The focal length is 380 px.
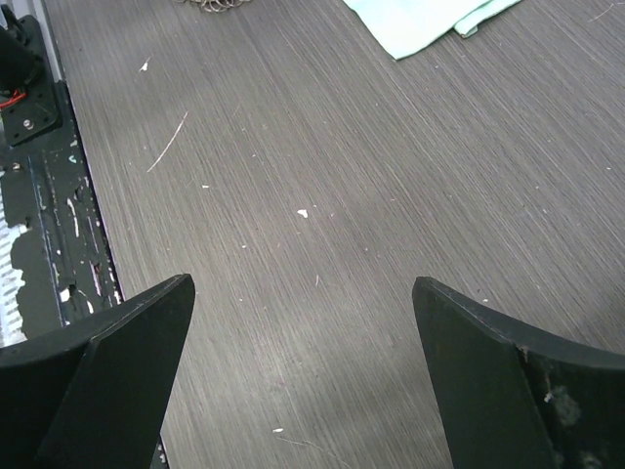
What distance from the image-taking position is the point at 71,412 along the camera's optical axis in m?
0.075

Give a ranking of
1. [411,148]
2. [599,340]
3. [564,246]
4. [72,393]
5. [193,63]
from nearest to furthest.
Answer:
1. [72,393]
2. [599,340]
3. [564,246]
4. [411,148]
5. [193,63]

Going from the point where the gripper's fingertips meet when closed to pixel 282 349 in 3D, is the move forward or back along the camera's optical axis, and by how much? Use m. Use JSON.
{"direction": "forward", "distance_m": 0.173}

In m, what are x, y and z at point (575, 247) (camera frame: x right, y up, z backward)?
(0.213, -0.007, -0.302)

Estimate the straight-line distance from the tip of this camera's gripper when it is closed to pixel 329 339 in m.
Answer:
0.182

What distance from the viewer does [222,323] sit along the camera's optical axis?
0.340 meters

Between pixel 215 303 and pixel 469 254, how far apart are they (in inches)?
8.81

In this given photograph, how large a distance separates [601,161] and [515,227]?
9.2cm

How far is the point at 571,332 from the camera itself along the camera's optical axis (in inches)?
11.21

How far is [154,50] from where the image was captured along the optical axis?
1.505 ft

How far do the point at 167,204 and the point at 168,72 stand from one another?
16.9 centimetres

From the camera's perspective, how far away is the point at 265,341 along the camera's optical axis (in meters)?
0.328

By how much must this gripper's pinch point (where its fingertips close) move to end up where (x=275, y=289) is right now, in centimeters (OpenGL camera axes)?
(-2.6, -2.7, -19.0)

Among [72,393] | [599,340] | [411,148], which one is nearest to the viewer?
[72,393]

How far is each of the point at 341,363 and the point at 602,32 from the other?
1.259 ft

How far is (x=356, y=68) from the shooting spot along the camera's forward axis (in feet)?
1.291

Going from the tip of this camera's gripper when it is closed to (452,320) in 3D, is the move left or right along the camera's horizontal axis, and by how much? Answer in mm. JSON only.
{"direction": "right", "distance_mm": 44}

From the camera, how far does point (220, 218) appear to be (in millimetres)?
372

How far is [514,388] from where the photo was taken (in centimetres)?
7.8

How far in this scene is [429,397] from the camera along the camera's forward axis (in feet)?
0.953

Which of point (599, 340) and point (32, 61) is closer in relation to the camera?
point (599, 340)

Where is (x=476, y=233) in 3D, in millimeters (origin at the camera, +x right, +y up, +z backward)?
(142, 5, -321)

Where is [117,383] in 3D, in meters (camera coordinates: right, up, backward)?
(-0.046, -0.035, -0.093)

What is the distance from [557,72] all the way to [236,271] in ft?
1.137

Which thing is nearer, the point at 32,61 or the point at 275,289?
the point at 275,289

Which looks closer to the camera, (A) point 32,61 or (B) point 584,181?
(B) point 584,181

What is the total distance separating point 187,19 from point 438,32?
29.8 centimetres
